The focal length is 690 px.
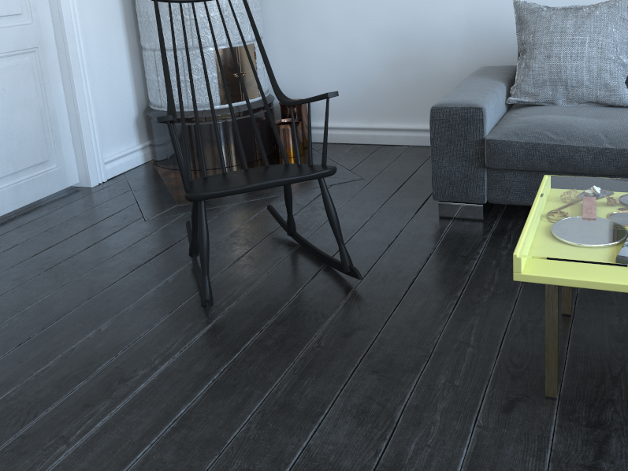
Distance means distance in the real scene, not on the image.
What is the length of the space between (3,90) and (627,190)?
33.2ft

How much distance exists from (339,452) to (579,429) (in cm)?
54

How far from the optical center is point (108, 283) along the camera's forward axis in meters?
2.58

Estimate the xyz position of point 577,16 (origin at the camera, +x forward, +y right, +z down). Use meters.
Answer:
(2.90, 1.15, -0.95)

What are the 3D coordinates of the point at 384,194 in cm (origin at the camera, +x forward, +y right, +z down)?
(326, 33, -19)

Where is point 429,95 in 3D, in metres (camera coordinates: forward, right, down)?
(3.89, 0.66, -0.80)

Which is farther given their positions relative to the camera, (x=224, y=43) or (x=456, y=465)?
(x=224, y=43)

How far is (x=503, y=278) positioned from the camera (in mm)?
2342

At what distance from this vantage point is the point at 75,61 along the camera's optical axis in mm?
3526

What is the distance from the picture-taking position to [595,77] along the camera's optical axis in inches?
112

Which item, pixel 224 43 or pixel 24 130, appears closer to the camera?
pixel 24 130

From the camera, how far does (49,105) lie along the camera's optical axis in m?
3.51

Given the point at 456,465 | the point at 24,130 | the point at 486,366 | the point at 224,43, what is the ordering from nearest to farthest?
the point at 456,465, the point at 486,366, the point at 24,130, the point at 224,43

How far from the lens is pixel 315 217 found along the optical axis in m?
3.03

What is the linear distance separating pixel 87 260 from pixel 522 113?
1898 mm

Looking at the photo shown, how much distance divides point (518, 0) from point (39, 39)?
92.2 inches

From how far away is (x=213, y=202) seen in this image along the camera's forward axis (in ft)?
11.0

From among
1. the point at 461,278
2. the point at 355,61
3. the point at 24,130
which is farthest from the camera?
the point at 355,61

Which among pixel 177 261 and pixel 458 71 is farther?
pixel 458 71

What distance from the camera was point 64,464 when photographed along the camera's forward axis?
65.8 inches

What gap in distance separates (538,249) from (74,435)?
967 cm

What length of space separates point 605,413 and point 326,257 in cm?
113

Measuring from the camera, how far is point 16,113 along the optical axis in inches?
131
